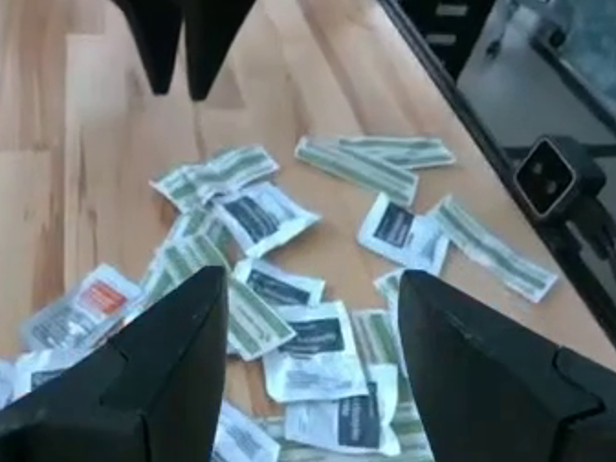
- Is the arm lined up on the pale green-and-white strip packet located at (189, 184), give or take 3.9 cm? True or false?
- False.
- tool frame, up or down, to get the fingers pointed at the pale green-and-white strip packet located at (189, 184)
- Down.
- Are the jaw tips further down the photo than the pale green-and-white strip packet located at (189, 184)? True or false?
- True.
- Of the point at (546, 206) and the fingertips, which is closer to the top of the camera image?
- The point at (546, 206).
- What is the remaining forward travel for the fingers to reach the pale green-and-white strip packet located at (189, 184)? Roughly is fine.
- 27 cm.
